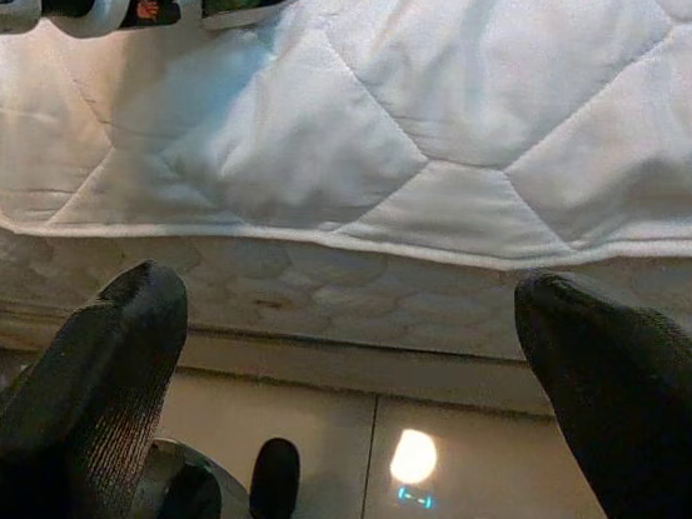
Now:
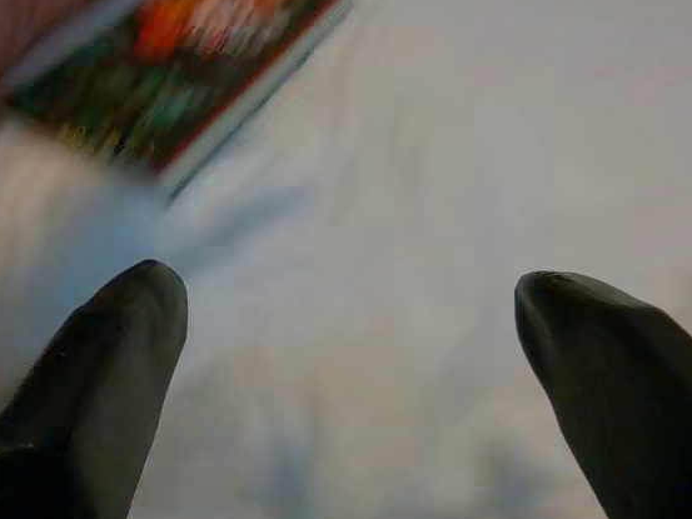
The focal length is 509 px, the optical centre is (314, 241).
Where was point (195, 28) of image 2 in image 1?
out of view
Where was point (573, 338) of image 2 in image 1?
on the gripper
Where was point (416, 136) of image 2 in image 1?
out of view
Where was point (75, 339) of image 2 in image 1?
on the gripper
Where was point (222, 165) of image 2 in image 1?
out of view
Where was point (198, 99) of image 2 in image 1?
out of view
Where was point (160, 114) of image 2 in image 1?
out of view
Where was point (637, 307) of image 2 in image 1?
on the gripper
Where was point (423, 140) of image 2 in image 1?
out of view
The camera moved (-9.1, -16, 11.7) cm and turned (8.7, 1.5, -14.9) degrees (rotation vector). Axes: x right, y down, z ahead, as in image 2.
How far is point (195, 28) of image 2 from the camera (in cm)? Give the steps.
Same point in image 1: out of view, so can't triangulate
Depth: about 33.1 cm
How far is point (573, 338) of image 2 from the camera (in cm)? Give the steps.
Same point in image 1: it moves with the camera, so can't triangulate
Depth: about 8.3 cm
